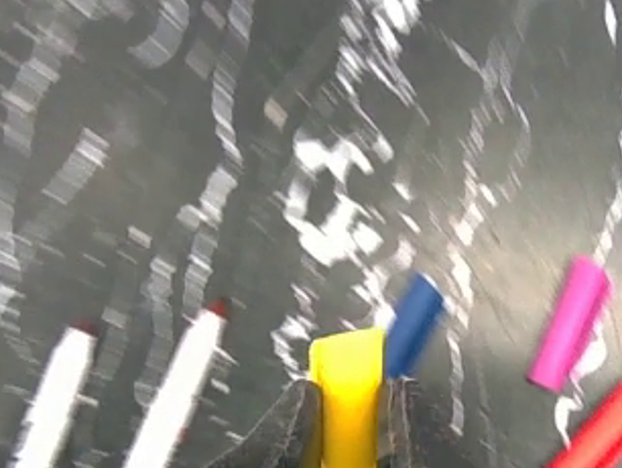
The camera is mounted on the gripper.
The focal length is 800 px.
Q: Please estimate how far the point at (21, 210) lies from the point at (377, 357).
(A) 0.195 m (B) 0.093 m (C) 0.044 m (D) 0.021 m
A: A
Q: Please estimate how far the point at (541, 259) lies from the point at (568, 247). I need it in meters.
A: 0.009 m
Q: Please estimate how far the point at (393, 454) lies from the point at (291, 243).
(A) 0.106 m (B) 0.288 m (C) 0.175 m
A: C
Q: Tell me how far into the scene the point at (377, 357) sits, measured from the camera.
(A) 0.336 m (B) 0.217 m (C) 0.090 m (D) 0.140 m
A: D
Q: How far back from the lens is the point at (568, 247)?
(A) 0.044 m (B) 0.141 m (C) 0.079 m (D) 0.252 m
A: D
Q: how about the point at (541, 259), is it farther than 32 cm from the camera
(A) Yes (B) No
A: B
